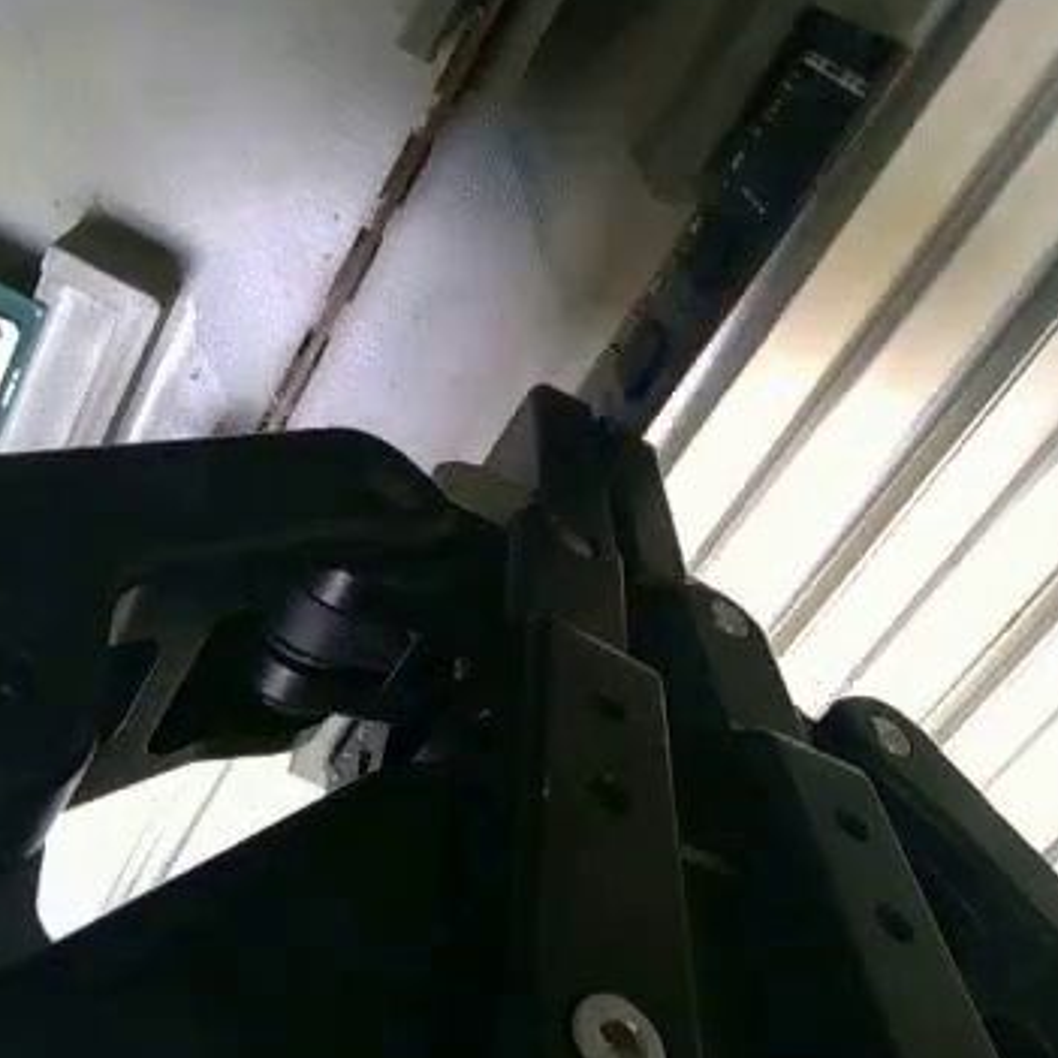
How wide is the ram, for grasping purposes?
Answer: 1.1 centimeters
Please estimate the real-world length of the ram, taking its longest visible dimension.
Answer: 5.5 centimeters
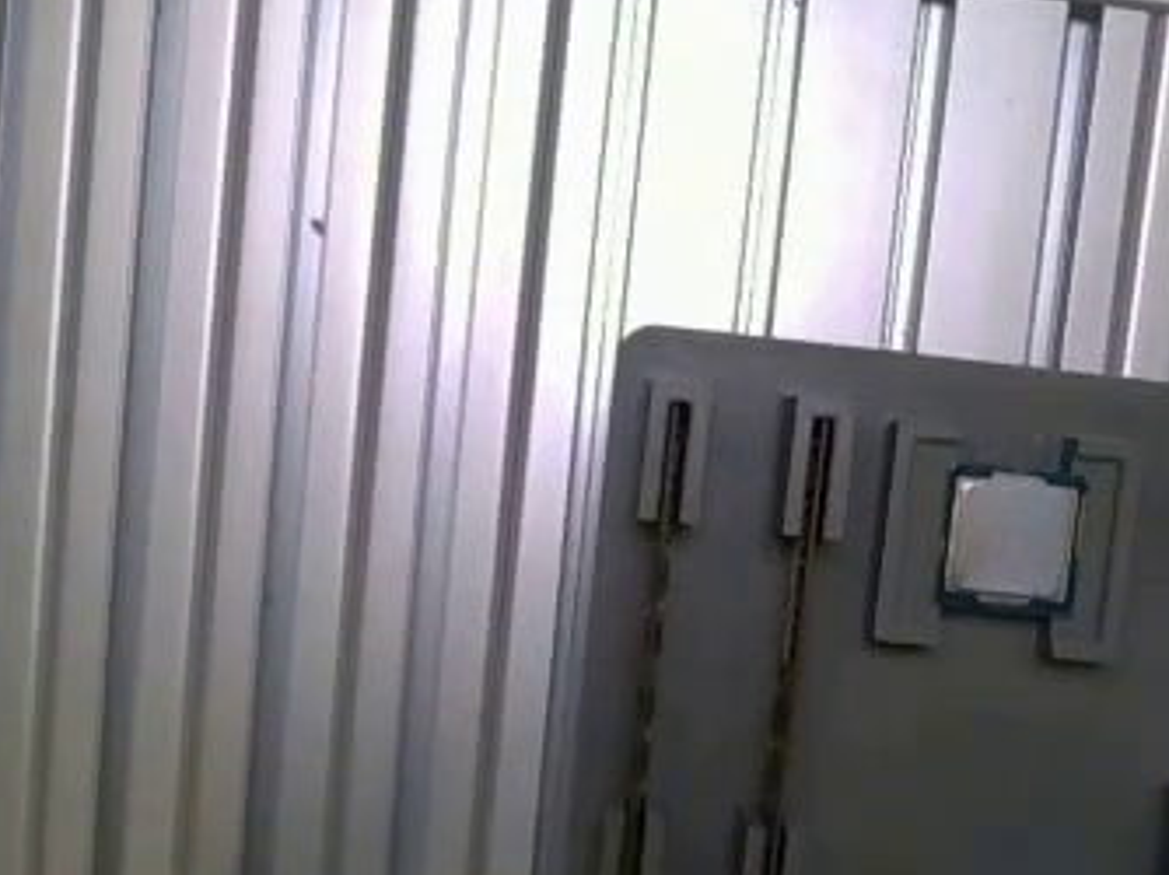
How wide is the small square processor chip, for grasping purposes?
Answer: 3.3 centimeters
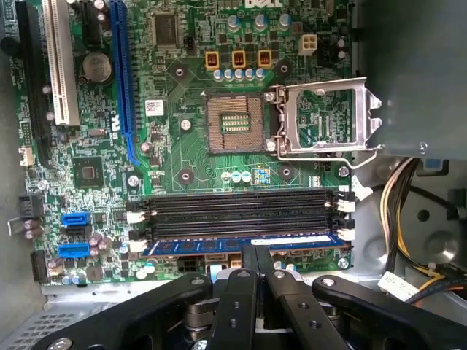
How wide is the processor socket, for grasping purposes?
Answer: 4.0 centimeters
